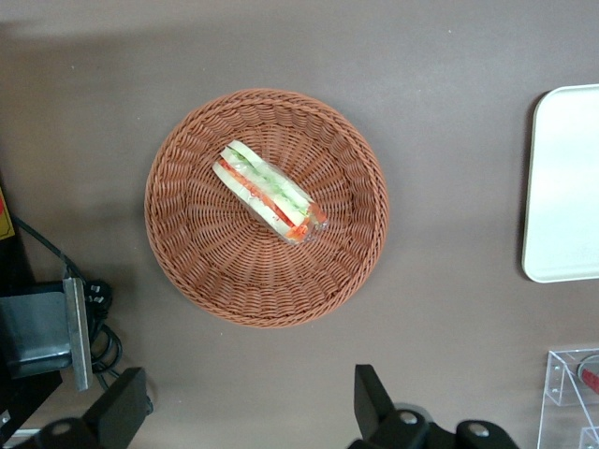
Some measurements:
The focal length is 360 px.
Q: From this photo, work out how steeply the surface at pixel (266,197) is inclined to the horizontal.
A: 40°
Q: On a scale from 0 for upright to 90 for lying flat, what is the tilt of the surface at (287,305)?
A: 37°
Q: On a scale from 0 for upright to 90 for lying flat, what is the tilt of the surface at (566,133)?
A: 88°
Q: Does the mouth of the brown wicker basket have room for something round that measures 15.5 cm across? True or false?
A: true
